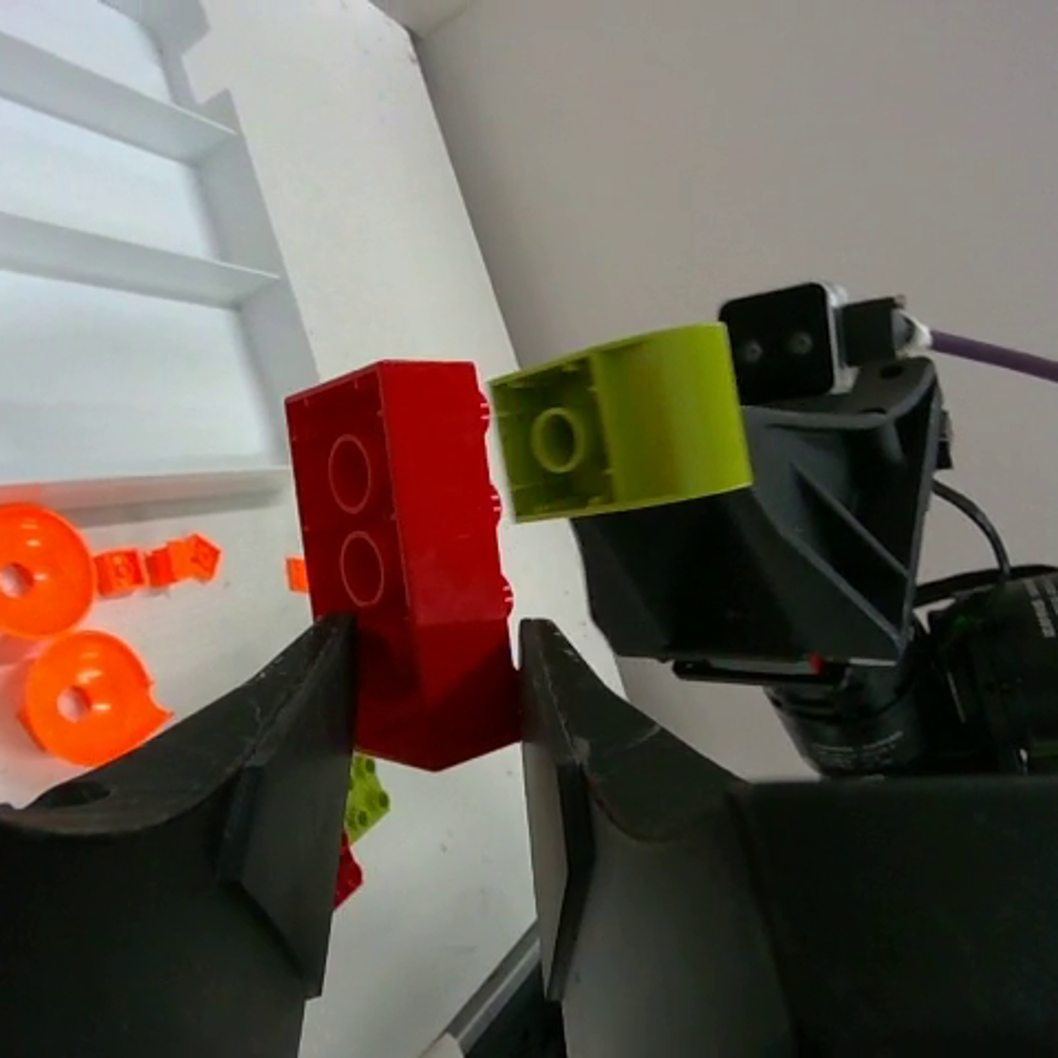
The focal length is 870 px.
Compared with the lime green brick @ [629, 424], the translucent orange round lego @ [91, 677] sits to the left in the photo.
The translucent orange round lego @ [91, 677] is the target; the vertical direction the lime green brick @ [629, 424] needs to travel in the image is down.
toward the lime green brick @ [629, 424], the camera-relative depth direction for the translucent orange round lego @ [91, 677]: closer
